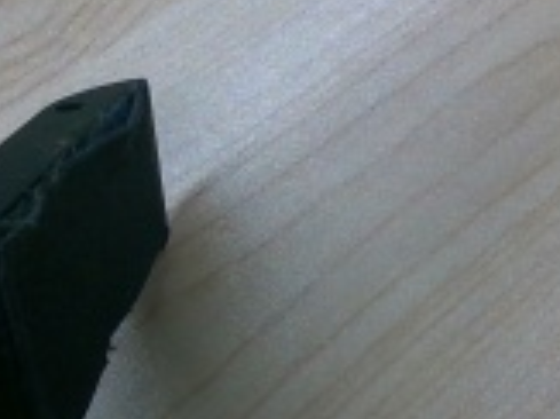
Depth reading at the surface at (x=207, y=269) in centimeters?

approx. 10.5 centimetres

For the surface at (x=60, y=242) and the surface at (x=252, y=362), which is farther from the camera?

the surface at (x=252, y=362)

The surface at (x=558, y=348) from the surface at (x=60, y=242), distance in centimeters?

approx. 6.2 centimetres

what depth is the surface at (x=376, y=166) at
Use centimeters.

approx. 10.6 centimetres

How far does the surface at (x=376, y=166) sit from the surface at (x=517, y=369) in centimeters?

approx. 3.4 centimetres

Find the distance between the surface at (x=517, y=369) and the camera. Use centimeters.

approx. 9.4 centimetres

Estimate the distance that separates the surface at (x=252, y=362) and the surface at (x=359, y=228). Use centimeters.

approx. 2.2 centimetres

